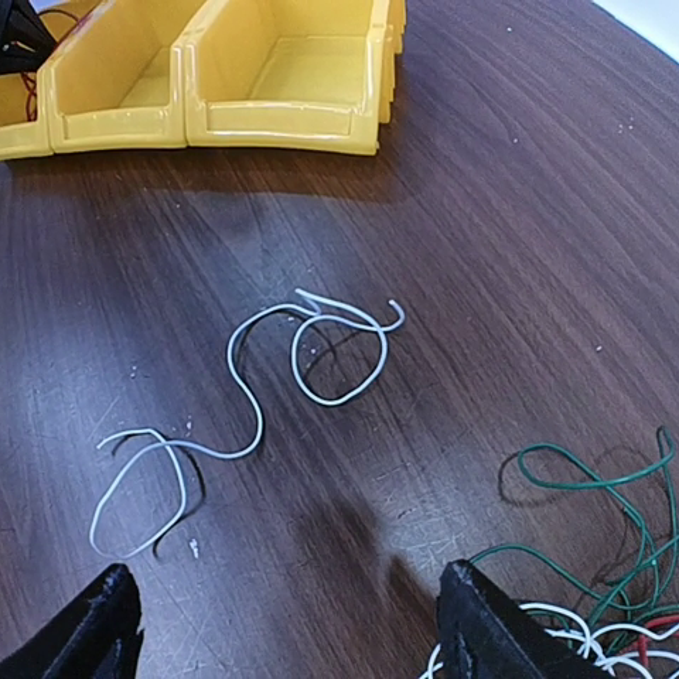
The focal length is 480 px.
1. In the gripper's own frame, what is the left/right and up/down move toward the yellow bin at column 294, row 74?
8 millimetres to the right, 139 millimetres up
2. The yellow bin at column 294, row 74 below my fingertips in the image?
no
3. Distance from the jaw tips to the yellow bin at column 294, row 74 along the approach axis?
325 millimetres
